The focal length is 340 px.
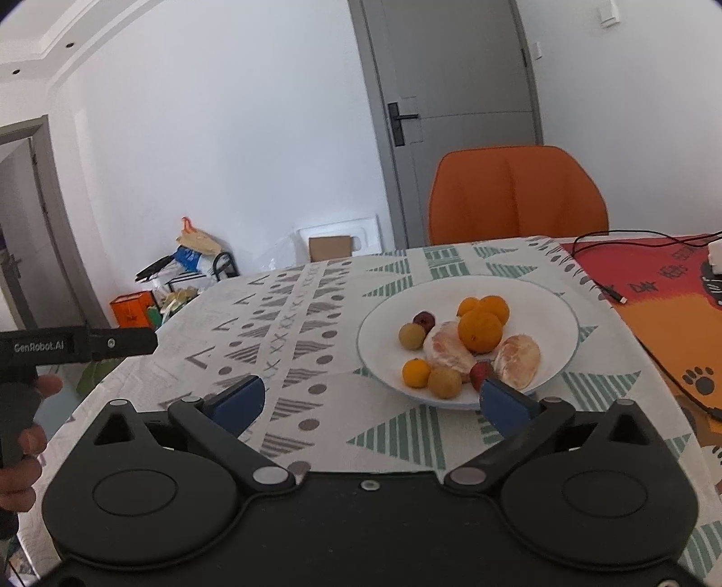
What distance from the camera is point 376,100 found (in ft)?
4.941

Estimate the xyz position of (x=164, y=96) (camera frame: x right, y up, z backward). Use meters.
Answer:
(-1.291, 1.263, -1.535)

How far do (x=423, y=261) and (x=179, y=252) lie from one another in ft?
5.853

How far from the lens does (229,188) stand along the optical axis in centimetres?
179.9

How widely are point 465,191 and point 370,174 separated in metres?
1.031

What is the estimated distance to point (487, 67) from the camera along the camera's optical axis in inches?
53.36

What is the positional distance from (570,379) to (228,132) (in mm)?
1991

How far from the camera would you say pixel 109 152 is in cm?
170.3

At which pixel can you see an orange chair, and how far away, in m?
(517,194), 0.786 m

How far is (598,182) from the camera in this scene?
1.041m

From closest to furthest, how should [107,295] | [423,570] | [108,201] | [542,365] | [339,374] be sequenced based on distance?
[423,570], [542,365], [339,374], [108,201], [107,295]

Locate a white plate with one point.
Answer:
(533,294)

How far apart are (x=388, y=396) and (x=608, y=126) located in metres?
1.211

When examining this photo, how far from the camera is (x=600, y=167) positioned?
3.265 feet

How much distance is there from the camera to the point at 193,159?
172.4 centimetres

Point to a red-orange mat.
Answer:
(668, 289)

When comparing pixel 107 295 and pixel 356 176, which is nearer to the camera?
pixel 356 176

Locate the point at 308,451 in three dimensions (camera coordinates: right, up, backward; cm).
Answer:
(-4.9, -12.1, -24.5)

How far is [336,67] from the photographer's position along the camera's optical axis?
56.76 inches

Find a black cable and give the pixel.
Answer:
(614, 294)

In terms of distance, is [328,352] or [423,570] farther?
[328,352]
